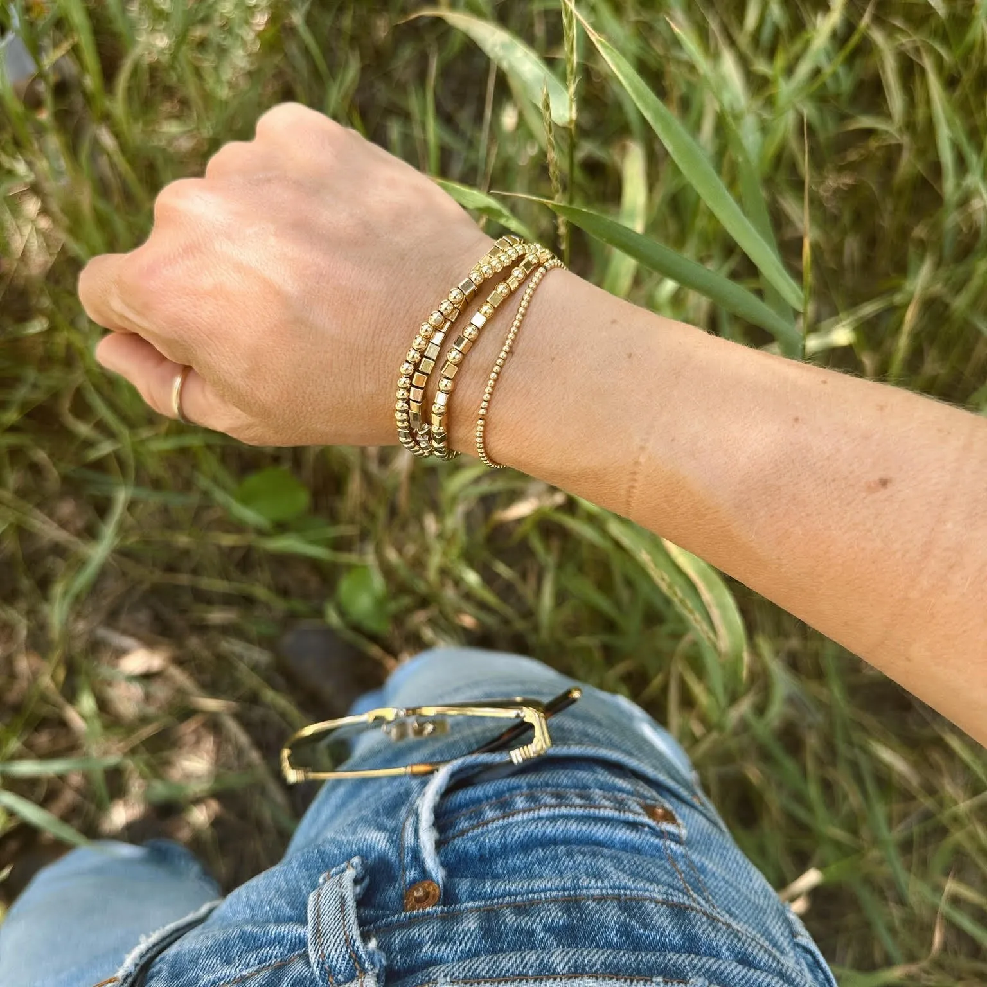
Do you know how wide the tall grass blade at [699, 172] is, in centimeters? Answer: That'd be about 1.1 cm.
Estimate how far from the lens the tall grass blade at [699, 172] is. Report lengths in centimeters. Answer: Estimated at 37.5 cm.
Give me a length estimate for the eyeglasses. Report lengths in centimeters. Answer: About 13.3 cm.
